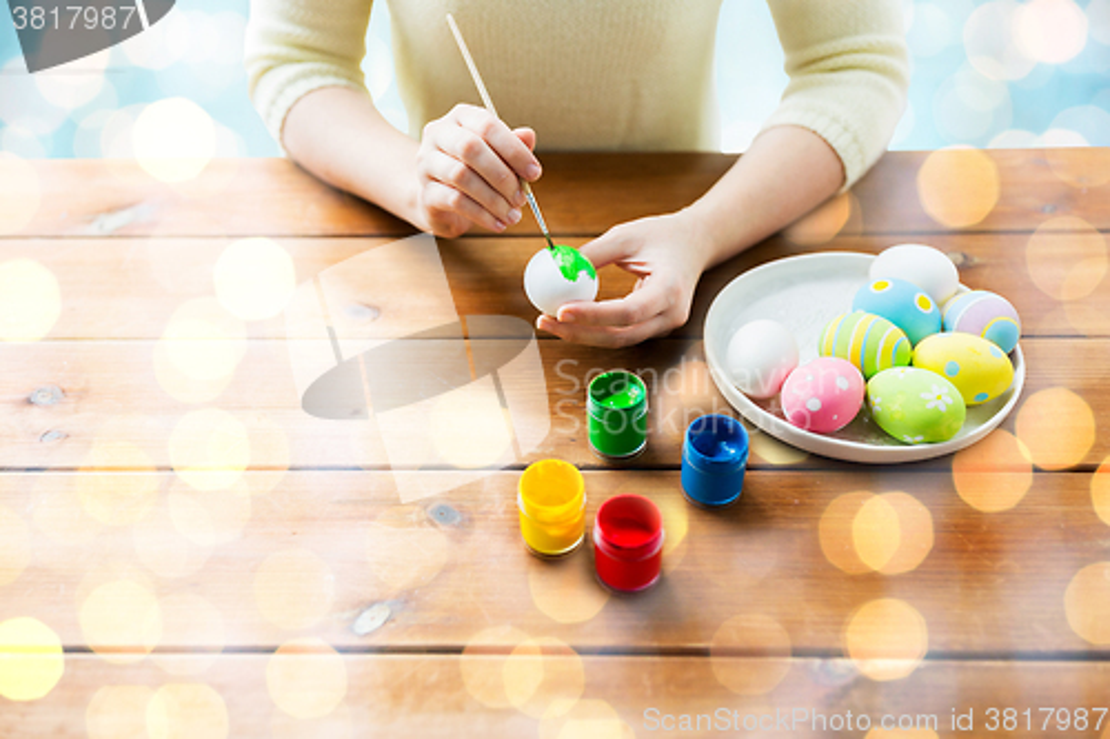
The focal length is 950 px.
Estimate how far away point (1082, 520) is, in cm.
49.1
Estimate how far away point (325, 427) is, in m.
0.547
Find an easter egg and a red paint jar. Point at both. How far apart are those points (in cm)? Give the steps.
Easter egg: at (966, 365), depth ≈ 52.1 cm
Red paint jar: at (629, 542), depth ≈ 47.1 cm
Gap in the image plane ≈ 20.9 cm
Depth gap = 52.1 − 47.1 = 5.0 cm
Distance = √(gap in the image plane² + depth gap²) = √(20.9² + 5.0²) = 21.5 cm
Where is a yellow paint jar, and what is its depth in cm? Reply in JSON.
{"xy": [551, 507], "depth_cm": 46.5}
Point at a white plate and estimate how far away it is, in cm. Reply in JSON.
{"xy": [806, 320], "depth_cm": 59.3}
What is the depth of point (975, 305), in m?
0.557
